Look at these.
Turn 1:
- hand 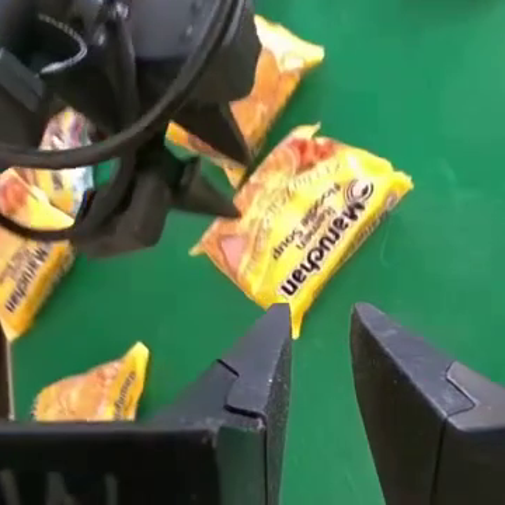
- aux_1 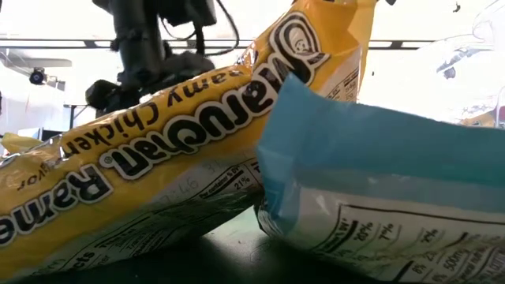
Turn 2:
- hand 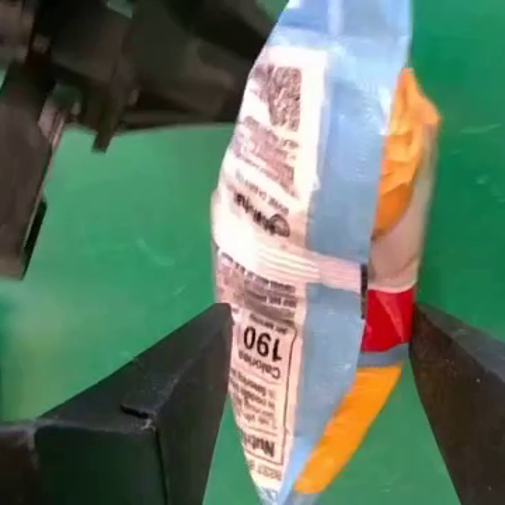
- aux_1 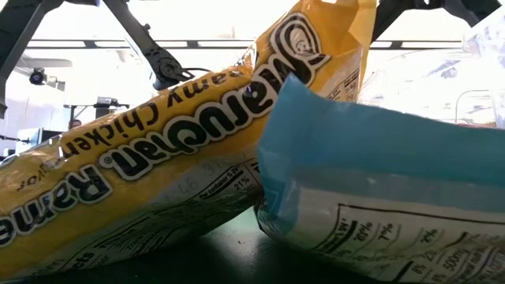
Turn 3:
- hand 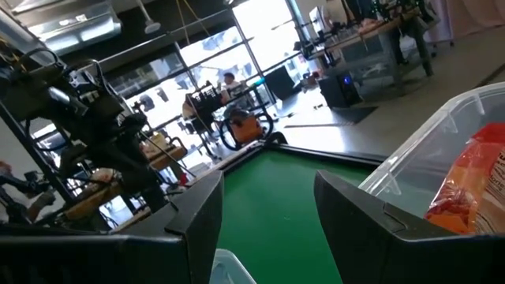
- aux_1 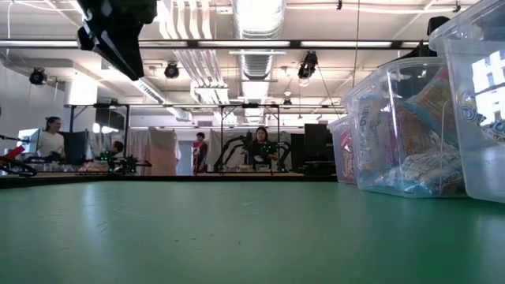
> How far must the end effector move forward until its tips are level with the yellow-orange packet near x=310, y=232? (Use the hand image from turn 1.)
21.0 centimeters
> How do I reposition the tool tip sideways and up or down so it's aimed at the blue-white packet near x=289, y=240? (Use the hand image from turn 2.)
1.0 centimeters left / 2.4 centimeters up
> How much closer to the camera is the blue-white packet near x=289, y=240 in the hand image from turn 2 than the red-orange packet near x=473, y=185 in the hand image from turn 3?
7.1 centimeters
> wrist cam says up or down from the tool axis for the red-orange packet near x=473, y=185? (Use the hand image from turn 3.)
Down
